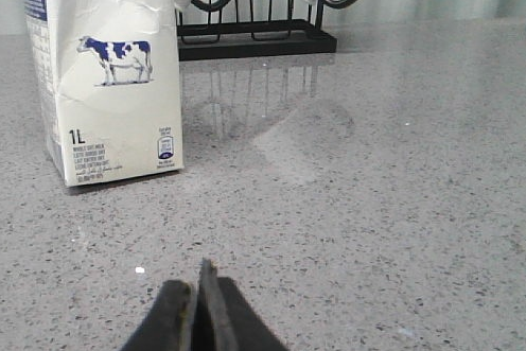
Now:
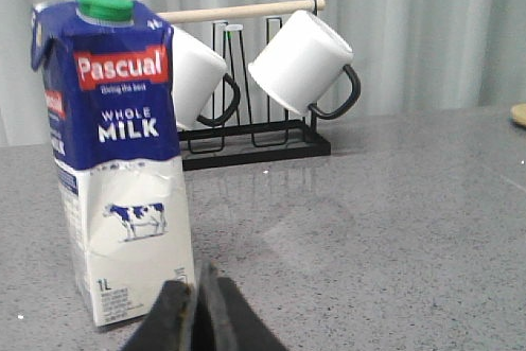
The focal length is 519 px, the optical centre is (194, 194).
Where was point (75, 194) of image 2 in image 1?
[44, 20]
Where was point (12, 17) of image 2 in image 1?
out of view
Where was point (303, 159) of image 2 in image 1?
[306, 55]
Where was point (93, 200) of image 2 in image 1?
[65, 28]
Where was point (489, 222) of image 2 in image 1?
[509, 112]
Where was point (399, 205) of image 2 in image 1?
[410, 95]
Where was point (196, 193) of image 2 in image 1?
[187, 85]
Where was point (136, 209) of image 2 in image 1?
[117, 46]
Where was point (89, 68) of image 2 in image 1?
out of view
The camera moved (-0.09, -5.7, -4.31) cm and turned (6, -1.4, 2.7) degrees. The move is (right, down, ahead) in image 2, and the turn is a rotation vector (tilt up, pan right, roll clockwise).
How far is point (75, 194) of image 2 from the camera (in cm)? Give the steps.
Match in image 1: (44, 20)
Lens distortion: small
With the camera's turn undone = (44, 20) rotated by (-6, 1.4, -2.7) degrees = (55, 86)
Parallax in y = 86 - 194 = -108 px
Pixels from centre = 86 - 194 = -108 px
Depth = (focal length * move down - pixels from centre * move ahead) / parallax = (519 * (-5.7) - (-108) * (-4.31)) / (-108) = (-2958.3 - 465.48) / (-108) = -3423.78 / (-108) = 31.7 cm
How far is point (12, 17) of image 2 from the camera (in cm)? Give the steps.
Match in image 1: out of view, so can't triangulate
Depth ≈ 72.5 cm
